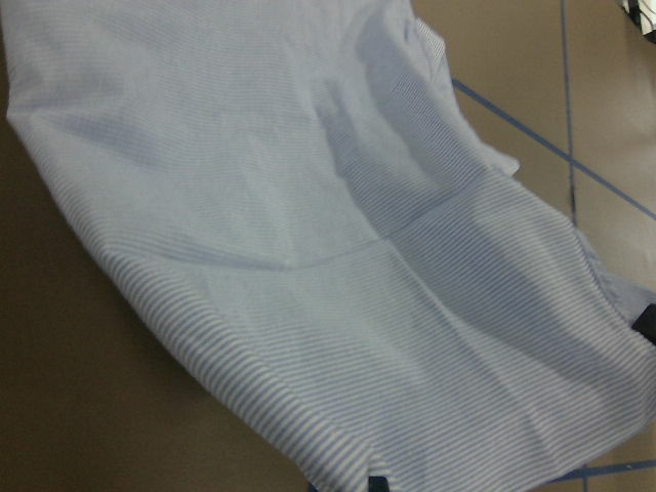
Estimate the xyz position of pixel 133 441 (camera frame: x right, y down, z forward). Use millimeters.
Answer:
(-105, 104, 256)

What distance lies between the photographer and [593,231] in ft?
2.195

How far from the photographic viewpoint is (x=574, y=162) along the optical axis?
0.664 m

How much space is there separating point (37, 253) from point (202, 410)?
4.92 inches

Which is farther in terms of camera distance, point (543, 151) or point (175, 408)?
point (543, 151)

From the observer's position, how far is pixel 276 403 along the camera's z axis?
0.606 feet

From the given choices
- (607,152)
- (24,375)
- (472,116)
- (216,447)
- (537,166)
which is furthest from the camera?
(607,152)

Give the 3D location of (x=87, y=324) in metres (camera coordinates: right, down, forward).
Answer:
(-0.127, 0.040, 0.251)

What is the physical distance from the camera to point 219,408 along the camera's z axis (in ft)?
0.945

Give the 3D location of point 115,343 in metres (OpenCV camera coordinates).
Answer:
(-0.115, 0.051, 0.258)

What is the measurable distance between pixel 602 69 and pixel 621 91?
7.7cm

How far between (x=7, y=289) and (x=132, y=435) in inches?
3.87

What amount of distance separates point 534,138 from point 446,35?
185mm

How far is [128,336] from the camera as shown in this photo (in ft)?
0.862

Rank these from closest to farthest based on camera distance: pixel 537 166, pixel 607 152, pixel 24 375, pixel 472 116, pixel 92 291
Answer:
pixel 24 375 < pixel 92 291 < pixel 472 116 < pixel 537 166 < pixel 607 152

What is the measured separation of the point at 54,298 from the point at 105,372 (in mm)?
46

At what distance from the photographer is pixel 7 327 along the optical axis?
23.0cm

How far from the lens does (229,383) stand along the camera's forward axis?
0.632 feet

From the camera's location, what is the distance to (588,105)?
0.726 meters

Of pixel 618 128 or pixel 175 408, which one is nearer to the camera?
pixel 175 408

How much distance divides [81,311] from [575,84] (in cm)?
73.1

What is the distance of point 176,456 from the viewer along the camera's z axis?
26.8 centimetres

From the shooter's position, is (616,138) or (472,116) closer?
(472,116)
